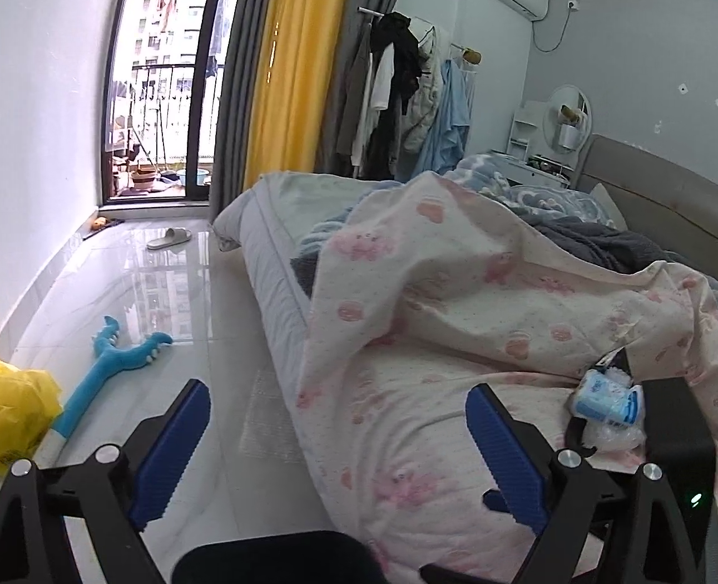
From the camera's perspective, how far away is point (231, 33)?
1.27 metres

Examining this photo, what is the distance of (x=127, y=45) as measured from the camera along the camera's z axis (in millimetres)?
1427

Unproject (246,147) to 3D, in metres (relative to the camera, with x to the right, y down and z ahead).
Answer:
(-0.586, -0.762, 1.624)

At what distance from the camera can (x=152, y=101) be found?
213.6 centimetres

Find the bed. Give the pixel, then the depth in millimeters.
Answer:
(450,423), 293 millimeters

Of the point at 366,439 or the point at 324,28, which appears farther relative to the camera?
the point at 324,28

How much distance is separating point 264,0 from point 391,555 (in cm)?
205.9

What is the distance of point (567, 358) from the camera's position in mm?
347

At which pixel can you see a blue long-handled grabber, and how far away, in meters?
[117, 367], 0.738 meters

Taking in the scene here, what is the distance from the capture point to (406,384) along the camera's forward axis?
0.34 metres

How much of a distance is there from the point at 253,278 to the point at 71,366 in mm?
618

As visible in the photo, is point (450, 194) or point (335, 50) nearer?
point (450, 194)

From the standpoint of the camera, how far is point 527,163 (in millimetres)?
2219

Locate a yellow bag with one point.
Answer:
(0, 412)

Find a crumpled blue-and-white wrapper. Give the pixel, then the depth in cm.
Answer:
(606, 403), 25.9 cm

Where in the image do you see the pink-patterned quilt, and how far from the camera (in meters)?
(478, 312), 0.366 meters

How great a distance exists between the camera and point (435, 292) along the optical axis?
0.36 metres

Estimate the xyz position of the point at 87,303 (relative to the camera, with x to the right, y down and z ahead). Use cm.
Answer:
(-98.6, 4.2, 95.8)

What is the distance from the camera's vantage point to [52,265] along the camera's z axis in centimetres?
98.1

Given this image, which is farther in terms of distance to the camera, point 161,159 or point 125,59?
point 161,159

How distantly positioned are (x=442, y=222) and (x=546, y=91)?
2689 mm

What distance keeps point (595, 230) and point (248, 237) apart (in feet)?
2.94
